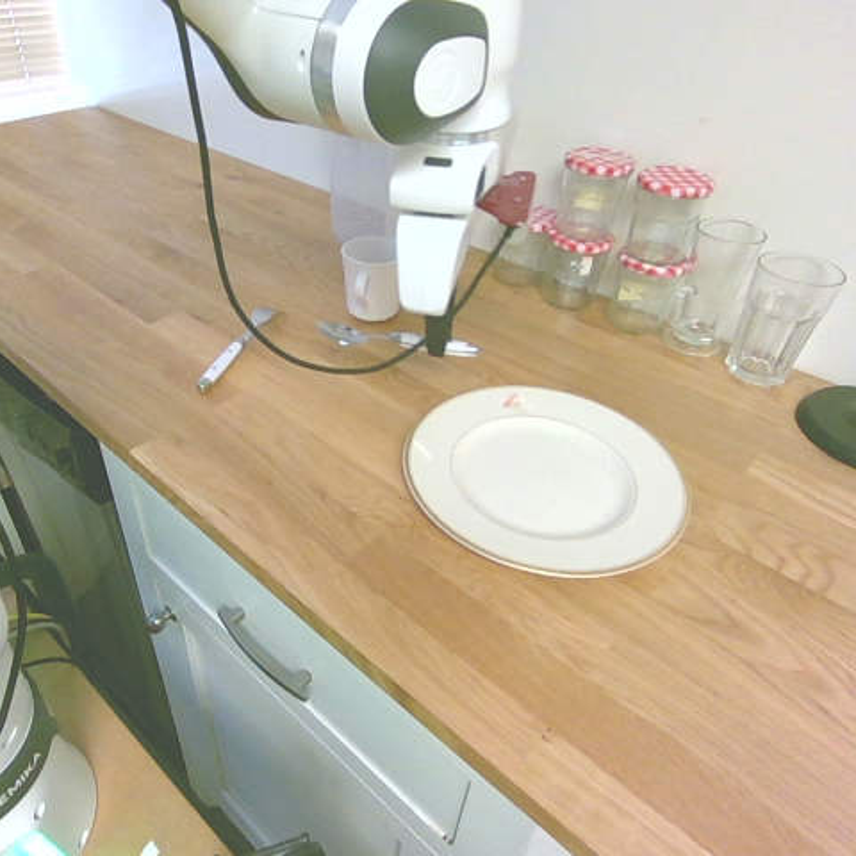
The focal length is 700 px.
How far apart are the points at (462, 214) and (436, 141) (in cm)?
5.9
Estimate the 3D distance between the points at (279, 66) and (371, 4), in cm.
7.8
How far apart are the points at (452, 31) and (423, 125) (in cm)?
5.5
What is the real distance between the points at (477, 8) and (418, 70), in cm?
6.8
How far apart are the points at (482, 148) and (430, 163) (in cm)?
4.1
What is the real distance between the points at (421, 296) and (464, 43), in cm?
17.5
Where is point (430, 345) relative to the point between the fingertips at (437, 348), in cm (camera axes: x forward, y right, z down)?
-1.4, -0.9, -0.2
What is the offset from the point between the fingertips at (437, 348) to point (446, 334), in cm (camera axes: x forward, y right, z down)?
-3.0, 0.4, -1.0
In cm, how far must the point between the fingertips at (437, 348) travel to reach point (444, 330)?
3.5
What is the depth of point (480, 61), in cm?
46.0
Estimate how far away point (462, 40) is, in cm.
43.7
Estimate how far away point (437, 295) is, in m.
0.540
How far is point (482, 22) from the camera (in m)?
0.446
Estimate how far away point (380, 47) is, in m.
0.416
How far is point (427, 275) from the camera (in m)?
0.534
